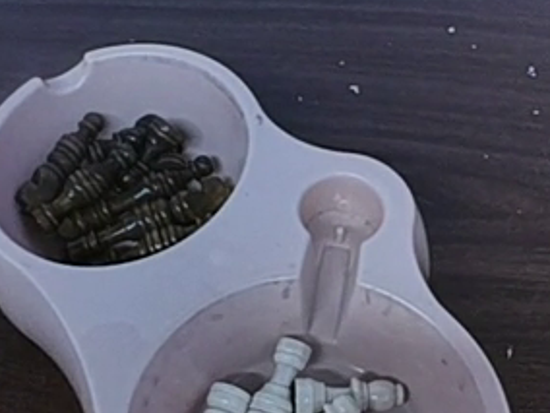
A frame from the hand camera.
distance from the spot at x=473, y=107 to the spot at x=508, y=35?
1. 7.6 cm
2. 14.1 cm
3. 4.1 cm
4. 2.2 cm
1. 7.6 cm
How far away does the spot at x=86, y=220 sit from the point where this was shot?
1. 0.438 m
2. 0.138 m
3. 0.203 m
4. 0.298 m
4. 0.298 m
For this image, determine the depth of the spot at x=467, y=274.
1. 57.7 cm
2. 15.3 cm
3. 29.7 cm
3. 29.7 cm
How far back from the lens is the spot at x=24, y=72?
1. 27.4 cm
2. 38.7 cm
2. 38.7 cm
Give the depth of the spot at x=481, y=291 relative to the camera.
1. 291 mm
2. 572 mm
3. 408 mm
1. 291 mm
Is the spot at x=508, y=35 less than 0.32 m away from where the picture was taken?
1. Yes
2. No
2. No
